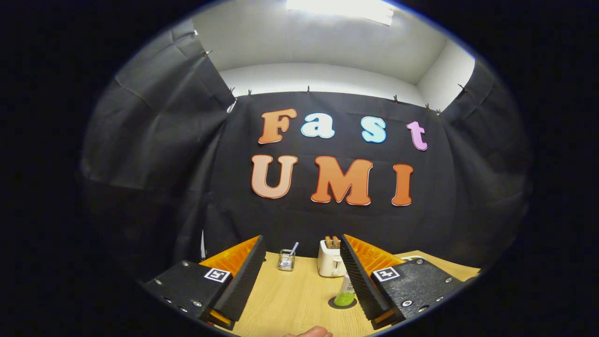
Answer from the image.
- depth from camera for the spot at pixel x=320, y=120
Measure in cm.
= 105.7
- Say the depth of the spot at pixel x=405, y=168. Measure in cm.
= 86.9
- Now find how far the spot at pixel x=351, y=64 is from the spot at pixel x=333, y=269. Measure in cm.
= 240.0
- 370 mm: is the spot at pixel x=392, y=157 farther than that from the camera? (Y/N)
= Y
